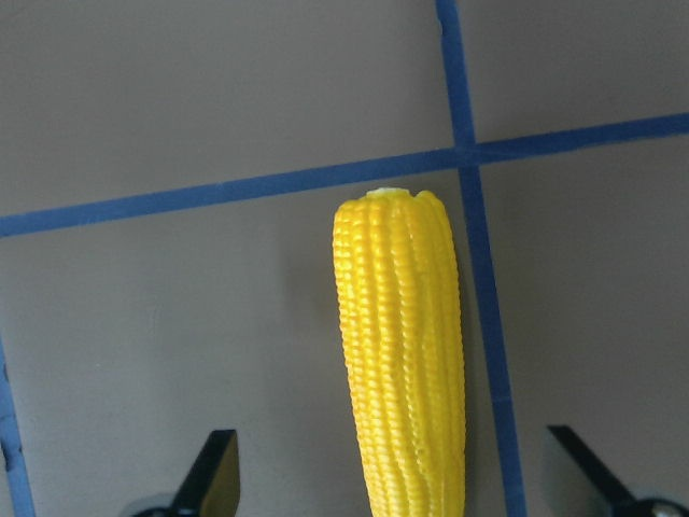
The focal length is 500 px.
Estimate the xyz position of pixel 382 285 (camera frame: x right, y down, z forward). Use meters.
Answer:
(0.013, 0.011, 0.198)

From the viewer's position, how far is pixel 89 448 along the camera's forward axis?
24.3 centimetres

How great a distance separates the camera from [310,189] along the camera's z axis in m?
0.235

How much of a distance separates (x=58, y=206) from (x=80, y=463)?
126 mm

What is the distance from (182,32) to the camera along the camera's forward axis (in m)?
0.231

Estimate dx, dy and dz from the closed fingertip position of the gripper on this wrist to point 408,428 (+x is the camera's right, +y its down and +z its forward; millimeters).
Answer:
(12, 10, 40)

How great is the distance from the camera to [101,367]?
0.241 metres

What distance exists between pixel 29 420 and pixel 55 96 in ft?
0.516

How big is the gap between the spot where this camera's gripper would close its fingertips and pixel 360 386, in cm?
4.7

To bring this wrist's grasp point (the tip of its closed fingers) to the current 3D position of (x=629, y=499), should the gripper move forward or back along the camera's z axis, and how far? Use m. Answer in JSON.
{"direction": "back", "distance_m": 0.050}

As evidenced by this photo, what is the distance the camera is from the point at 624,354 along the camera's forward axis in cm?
23.7

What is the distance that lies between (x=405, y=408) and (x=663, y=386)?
13.4 centimetres

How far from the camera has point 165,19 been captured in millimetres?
231

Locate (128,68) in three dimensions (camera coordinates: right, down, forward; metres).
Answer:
(-0.103, -0.088, 0.232)

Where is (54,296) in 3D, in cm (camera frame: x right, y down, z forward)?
(-14.2, 1.9, 23.9)

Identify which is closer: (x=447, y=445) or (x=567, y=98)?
(x=447, y=445)

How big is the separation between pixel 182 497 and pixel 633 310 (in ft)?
0.704

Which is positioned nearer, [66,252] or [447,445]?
[447,445]

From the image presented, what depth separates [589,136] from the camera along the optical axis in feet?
0.758

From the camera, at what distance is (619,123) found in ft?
0.757

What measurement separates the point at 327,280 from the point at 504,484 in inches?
5.18

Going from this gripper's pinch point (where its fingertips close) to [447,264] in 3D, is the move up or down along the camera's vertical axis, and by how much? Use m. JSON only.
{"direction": "up", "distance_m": 0.056}

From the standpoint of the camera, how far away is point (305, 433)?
242 millimetres

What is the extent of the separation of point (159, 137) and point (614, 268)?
0.223 metres
